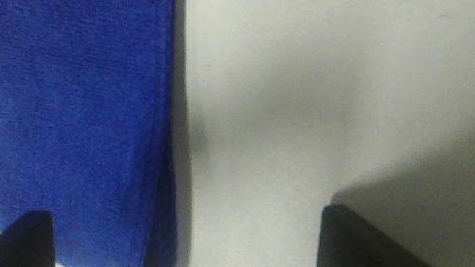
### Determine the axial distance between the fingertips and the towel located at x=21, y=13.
About 1.9 inches along the axis.

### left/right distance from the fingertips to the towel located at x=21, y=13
Something like 1.9 inches left.

